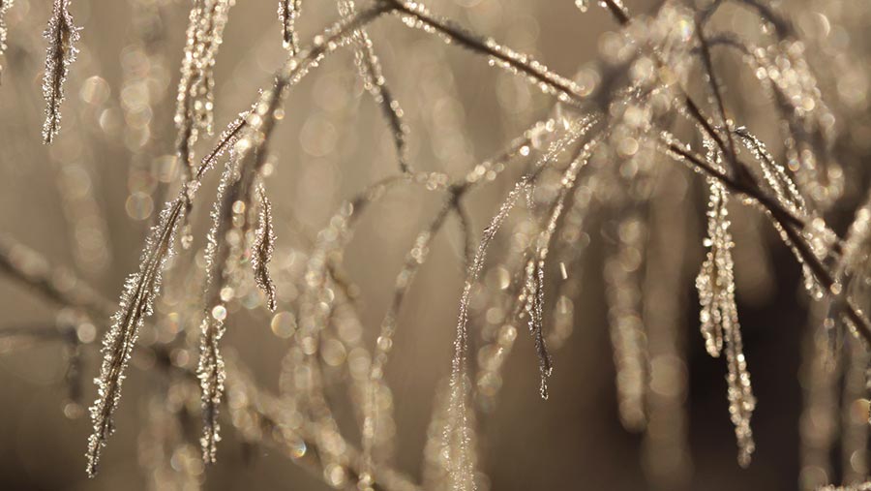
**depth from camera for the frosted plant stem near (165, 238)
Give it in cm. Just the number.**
24.8

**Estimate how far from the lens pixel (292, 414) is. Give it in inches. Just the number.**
14.3

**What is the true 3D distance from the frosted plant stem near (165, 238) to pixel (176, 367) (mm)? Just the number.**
116

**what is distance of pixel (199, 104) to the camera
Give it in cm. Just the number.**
25.8

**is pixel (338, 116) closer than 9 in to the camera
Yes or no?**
no

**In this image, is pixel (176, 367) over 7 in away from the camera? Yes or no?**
yes

